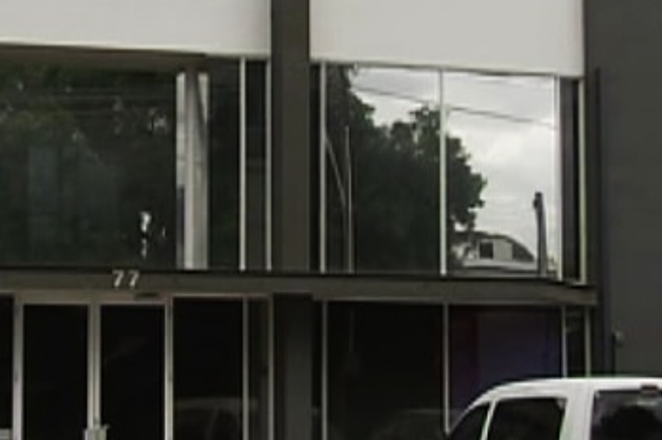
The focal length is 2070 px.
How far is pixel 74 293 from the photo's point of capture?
76.8 ft

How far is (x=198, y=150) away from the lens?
24.8 metres

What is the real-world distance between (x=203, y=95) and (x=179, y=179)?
1.06m

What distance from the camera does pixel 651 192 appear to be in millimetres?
25978

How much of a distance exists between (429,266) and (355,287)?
6.42ft

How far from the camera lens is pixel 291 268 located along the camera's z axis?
78.5ft

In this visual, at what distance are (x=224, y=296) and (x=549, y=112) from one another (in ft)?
16.3

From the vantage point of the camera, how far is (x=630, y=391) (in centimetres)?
1932

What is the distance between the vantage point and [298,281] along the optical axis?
2304 cm

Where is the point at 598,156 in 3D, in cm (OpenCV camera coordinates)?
(330, -79, 2578)

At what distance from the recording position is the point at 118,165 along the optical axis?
24.3 metres

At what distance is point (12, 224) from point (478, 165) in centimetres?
585

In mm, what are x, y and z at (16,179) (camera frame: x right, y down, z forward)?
(-3640, -471, 23759)

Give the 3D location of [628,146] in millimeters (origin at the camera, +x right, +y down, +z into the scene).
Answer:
(3697, -910, 25925)

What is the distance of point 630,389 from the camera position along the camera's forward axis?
1933 centimetres

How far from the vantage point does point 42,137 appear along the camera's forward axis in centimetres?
2389

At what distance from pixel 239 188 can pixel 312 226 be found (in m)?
0.99

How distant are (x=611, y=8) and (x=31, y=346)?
333 inches
